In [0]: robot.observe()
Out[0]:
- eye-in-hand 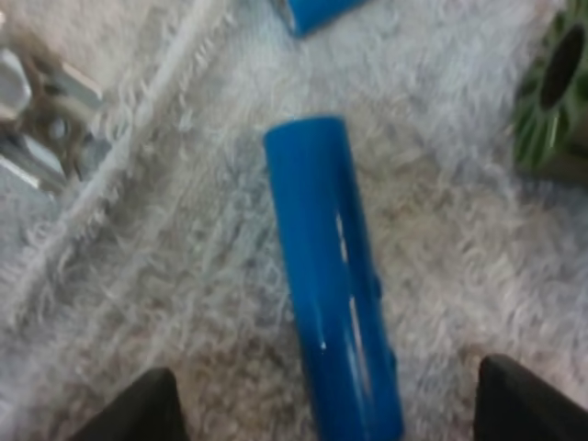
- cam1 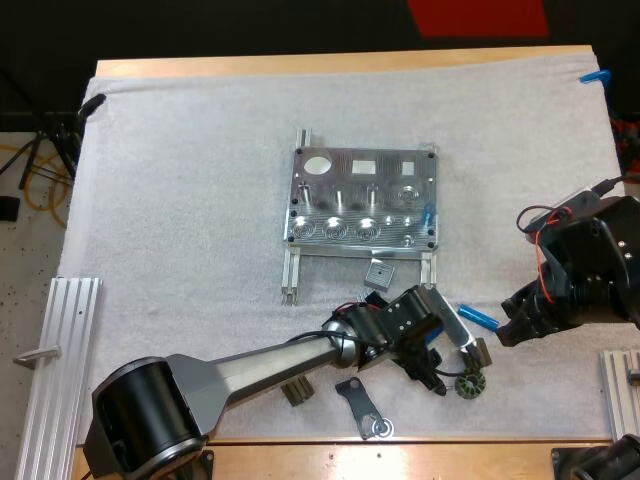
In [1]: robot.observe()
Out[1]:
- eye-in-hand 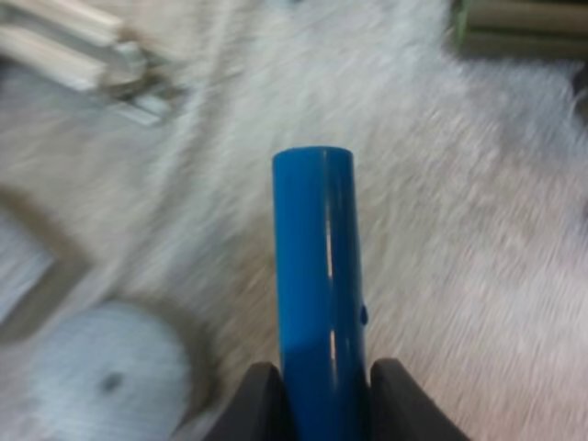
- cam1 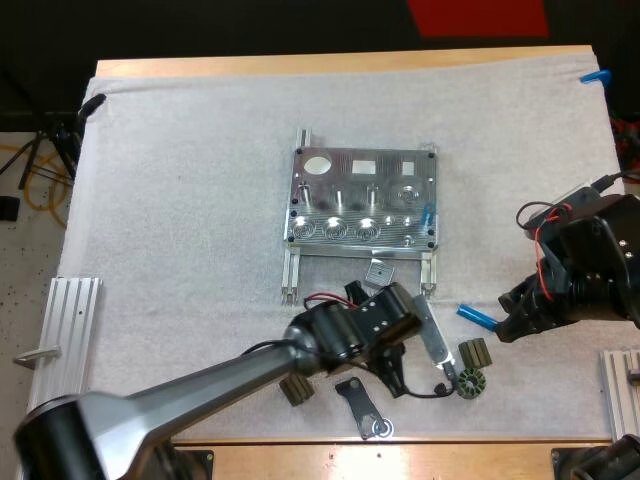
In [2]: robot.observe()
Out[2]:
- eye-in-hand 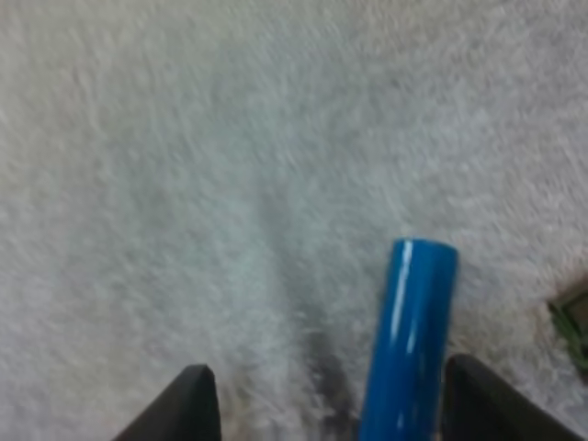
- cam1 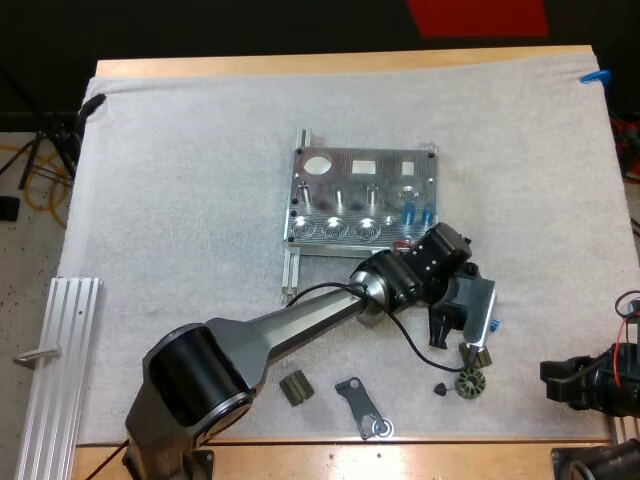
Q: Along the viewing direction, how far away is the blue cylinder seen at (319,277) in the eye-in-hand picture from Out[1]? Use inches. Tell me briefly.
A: Somewhere near 4 inches.
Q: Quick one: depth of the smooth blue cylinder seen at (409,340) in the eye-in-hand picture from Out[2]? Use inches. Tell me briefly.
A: It's about 6 inches away.
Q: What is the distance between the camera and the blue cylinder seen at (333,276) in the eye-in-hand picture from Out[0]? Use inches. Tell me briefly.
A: 4 inches from the camera.
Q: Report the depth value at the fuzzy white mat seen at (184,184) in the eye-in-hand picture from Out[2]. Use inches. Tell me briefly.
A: About 8 inches from the camera.
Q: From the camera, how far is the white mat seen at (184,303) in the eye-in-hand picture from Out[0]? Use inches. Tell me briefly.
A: Roughly 5 inches from the viewpoint.
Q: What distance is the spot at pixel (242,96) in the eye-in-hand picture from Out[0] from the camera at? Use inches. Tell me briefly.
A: Depth: 5 inches.
